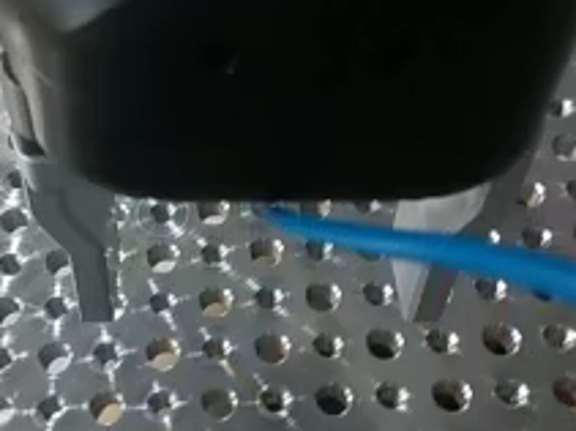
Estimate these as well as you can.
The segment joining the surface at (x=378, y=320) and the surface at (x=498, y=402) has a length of 1.4 inches.
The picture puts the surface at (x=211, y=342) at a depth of 8.3 inches.
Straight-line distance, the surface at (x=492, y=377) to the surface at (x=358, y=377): 1.3 inches.
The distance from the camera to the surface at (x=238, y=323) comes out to 8.4 inches.
